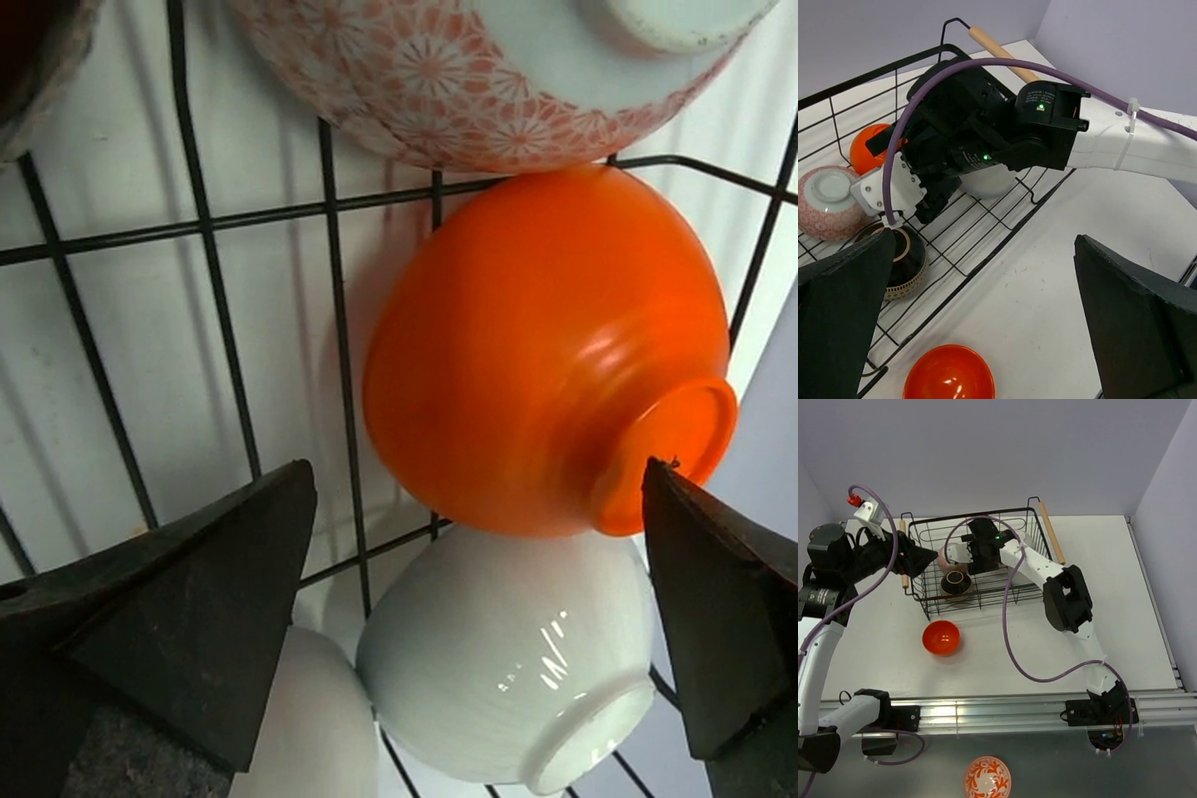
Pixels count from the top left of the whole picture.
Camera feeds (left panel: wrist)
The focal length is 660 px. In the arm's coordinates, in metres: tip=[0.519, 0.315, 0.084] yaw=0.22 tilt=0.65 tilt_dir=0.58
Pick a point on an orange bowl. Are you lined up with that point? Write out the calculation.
Orange bowl: at (535, 357)
Spot straight below the gripper: (455, 455)
Offset right in the image ≈ 0.018 m
Offset up in the image ≈ 0.025 m
Image right, in the arm's axes = (cos(yaw), sin(yaw)) = (cos(0.22), sin(0.22)) = (0.976, 0.218)
Image up, in the arm's axes = (-sin(yaw), cos(yaw)) = (-0.218, 0.976)
Move = offset right * image right + offset up * image up = 0.018 * (0.976, 0.218) + 0.025 * (-0.218, 0.976) = (0.012, 0.028) m
New position = tip + move = (0.519, 0.315) + (0.012, 0.028) = (0.531, 0.343) m
Distance to move = sqrt(0.012^2 + 0.028^2) = 0.030 m
Lined up (within 0.02 m)? 0.030 >= 0.02, so no
